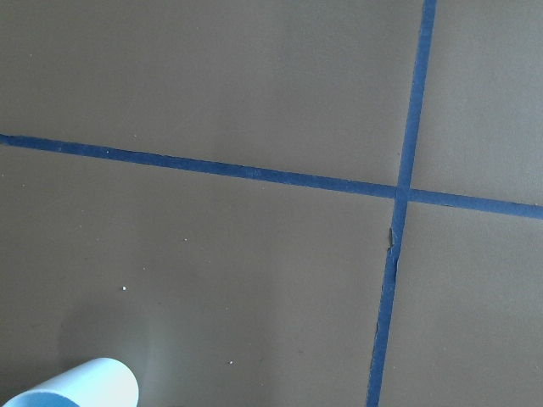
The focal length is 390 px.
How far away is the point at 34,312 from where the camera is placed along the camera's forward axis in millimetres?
330

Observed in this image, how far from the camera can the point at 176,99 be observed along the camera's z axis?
325mm

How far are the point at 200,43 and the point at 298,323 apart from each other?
0.244 m

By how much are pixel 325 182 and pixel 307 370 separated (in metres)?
0.153

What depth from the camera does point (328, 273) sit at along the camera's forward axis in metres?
0.317

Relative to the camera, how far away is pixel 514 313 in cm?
31.0

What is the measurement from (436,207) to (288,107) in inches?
5.67

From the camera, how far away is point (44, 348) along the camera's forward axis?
329 mm

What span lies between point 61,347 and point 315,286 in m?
0.219

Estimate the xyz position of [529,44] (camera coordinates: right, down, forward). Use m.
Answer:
(0.205, -0.126, 0.311)

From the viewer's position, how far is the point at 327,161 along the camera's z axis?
1.044 ft

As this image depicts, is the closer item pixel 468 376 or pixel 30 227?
pixel 468 376

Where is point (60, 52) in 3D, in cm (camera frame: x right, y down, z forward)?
(-17.9, -12.6, 33.1)

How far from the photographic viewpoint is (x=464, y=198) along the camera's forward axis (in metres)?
0.312

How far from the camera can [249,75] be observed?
322 mm

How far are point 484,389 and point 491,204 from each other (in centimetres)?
14.7

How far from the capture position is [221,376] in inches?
12.64

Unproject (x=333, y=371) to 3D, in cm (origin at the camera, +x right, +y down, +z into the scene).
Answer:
(4.9, 13.7, 31.6)

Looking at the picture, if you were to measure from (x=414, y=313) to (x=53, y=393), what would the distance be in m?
0.263
